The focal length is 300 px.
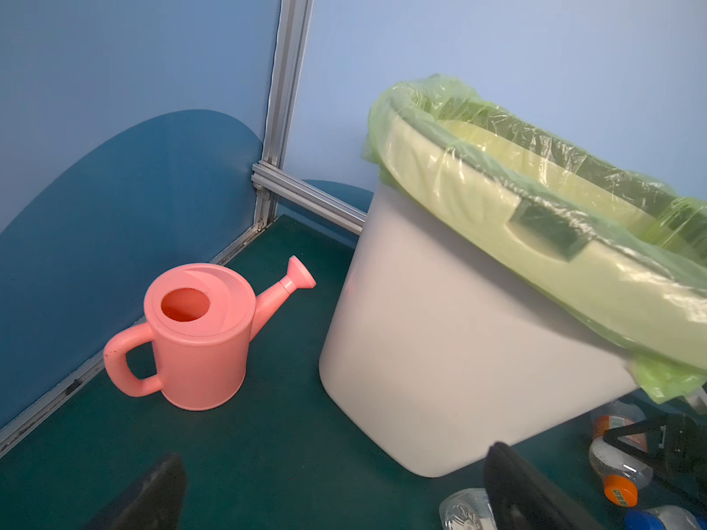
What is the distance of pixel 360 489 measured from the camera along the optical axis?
11.69 inches

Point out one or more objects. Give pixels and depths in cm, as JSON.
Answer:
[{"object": "pink watering can", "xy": [201, 350], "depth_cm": 23.6}]

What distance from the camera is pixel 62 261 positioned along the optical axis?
0.829 ft

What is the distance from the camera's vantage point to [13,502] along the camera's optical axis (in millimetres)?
195

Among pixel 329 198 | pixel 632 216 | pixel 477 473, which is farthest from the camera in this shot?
pixel 329 198

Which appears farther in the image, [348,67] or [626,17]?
[348,67]

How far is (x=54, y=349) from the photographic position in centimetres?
27.0

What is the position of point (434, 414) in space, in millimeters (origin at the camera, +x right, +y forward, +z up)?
(69, 254, -121)

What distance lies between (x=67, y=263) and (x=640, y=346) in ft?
1.36

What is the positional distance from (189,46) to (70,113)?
0.14m

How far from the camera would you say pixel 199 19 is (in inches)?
12.40

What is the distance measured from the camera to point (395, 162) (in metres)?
0.18

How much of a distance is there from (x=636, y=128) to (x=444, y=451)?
1.420ft

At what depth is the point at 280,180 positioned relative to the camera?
0.53 m

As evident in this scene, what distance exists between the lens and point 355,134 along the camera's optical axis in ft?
1.65

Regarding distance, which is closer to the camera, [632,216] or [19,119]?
[19,119]

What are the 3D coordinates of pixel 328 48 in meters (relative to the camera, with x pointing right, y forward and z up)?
(-0.040, 0.460, 0.292)

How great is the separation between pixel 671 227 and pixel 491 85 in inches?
10.05
